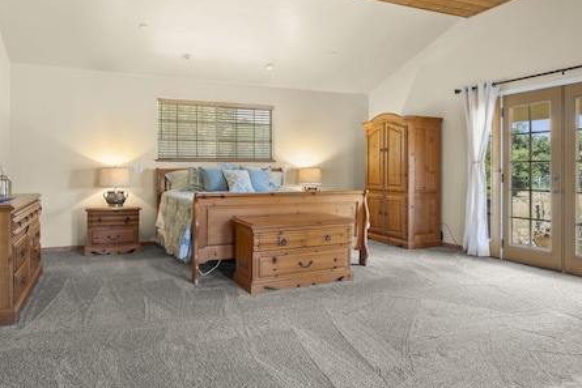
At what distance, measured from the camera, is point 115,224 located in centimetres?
553

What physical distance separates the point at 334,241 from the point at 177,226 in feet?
5.88

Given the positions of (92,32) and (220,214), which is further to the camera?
(92,32)

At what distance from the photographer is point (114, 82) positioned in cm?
586

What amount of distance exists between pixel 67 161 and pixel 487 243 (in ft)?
17.7

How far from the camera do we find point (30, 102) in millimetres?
5479

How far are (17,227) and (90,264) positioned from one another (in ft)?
5.83

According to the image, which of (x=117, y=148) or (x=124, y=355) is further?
(x=117, y=148)

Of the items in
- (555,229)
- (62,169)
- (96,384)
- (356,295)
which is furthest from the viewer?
(62,169)

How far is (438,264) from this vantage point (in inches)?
194

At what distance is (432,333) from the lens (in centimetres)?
290

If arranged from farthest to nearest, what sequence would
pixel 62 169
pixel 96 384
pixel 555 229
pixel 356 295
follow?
pixel 62 169
pixel 555 229
pixel 356 295
pixel 96 384

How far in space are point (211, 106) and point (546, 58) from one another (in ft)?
14.3

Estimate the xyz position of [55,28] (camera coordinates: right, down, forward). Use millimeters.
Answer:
(-2659, -1879, 4805)

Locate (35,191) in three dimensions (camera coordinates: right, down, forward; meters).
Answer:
(-3.25, -0.04, 5.54)

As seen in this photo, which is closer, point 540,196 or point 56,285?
point 56,285

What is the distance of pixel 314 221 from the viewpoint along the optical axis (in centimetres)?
409

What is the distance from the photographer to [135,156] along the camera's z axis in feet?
19.7

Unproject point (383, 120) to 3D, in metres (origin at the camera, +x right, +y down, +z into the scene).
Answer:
(1.32, -1.04, 6.11)

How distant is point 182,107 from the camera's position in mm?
6290

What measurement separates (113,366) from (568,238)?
4.40 m

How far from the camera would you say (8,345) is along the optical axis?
2696 mm

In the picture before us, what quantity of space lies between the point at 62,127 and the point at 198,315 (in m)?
3.75
